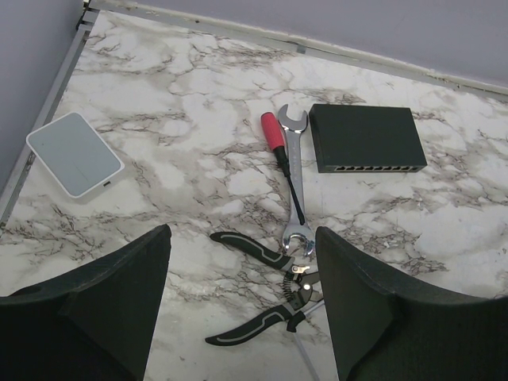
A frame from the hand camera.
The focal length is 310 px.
Q: Compared with the right side of the image, does the left side show more or less of the black box at (357, 138)?
(A) more (B) less
A: (B)
Q: If the right half of the photo were blacked out, could you still see the black box at (357, 138)?
(A) yes (B) no
A: (B)
